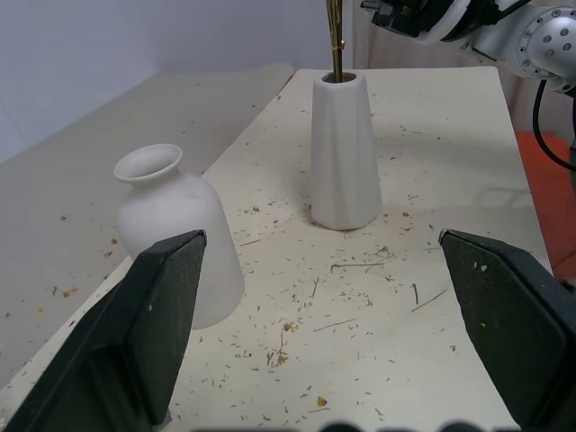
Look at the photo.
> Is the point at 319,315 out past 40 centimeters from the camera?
No
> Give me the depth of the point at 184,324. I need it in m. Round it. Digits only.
0.09
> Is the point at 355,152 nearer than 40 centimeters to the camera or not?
Yes
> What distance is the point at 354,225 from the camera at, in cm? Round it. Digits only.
34
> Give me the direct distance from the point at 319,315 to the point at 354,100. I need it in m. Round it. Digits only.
0.17
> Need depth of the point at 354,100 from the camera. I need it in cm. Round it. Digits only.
28
